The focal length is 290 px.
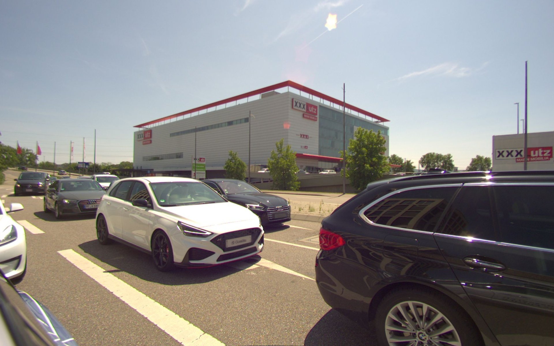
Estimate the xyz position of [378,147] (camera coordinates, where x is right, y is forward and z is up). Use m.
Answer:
(12.24, 33.16, 2.72)

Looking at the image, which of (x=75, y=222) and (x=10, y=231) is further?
(x=75, y=222)

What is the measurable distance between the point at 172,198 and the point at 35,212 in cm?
1037

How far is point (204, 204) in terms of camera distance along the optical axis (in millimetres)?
5076

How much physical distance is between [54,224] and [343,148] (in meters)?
26.2

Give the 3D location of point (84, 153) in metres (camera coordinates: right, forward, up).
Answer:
(-48.41, 73.94, 4.55)

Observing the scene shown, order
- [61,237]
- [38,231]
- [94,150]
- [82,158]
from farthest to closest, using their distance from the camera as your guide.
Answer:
[82,158]
[94,150]
[38,231]
[61,237]

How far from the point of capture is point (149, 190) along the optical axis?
511 centimetres

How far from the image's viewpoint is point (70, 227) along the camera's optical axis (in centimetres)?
849

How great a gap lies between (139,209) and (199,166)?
53.0 m

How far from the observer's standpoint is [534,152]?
91.8 feet

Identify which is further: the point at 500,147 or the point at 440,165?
the point at 500,147

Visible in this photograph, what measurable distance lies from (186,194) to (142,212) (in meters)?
1.44

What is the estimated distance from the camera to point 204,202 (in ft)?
17.1

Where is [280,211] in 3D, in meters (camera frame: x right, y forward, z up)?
(0.20, 7.72, -1.02)

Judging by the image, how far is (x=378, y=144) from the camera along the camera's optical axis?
33.2 m

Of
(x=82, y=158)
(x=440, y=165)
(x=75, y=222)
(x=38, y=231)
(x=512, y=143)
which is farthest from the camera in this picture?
(x=82, y=158)

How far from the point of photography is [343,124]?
1203 inches

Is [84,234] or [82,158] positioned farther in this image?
[82,158]

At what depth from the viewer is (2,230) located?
3.91m

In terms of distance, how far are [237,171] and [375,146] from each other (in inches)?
999

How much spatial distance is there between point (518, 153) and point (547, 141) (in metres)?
2.33

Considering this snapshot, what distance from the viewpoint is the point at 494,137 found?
30.3 m
